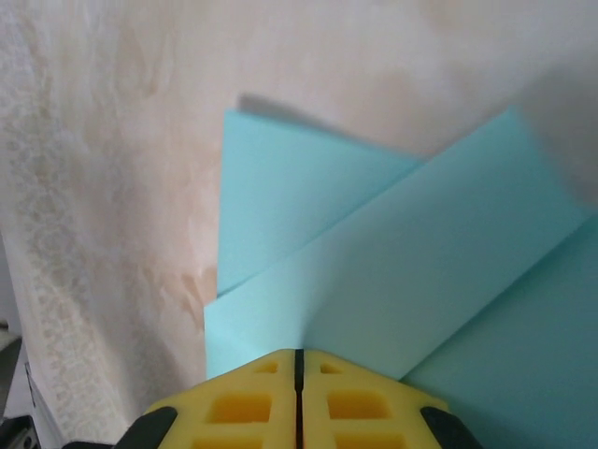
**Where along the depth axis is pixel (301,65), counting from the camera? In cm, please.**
Roughly 7.9 cm.

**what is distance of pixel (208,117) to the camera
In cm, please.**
Roughly 10.7 cm.

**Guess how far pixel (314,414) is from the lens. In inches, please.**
Roughly 2.4 in.

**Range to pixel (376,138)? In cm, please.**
Roughly 7.0 cm.

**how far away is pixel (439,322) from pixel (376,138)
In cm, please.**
Roughly 3.6 cm.

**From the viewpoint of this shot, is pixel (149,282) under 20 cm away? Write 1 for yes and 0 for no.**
1

